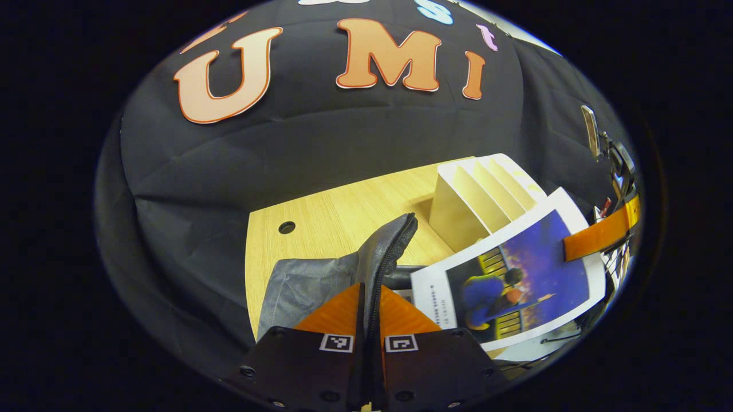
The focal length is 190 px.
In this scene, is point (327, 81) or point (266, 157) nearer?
point (327, 81)

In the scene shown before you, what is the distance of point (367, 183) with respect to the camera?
28.17 inches

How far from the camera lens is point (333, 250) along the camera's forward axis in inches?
18.82

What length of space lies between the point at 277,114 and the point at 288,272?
0.47m

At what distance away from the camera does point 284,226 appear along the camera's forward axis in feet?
1.81

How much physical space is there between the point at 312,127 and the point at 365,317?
0.54 m

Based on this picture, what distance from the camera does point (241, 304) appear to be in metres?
0.66

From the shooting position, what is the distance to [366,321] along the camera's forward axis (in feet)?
0.27

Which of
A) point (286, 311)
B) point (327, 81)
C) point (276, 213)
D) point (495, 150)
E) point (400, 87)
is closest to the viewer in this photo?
point (286, 311)

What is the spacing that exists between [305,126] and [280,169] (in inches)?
6.95

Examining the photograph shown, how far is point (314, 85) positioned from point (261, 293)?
639 mm

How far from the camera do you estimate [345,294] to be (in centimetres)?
11.7

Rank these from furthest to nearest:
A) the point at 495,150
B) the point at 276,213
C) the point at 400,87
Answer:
the point at 495,150 > the point at 276,213 > the point at 400,87

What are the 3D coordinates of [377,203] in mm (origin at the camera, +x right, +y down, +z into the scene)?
(43, -31, 623)

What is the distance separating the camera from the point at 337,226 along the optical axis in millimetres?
548

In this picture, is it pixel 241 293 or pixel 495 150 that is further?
pixel 495 150

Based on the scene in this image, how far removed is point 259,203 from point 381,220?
44.1 cm

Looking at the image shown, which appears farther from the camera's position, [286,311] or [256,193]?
[256,193]

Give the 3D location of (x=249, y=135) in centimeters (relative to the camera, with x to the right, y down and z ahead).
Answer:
(-32.8, -24.6, 40.6)

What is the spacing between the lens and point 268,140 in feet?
1.47

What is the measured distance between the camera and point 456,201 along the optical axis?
1.275ft

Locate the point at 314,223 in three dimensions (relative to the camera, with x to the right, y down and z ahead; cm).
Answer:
(-16.1, 4.3, 56.1)

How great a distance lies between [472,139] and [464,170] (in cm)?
53.9
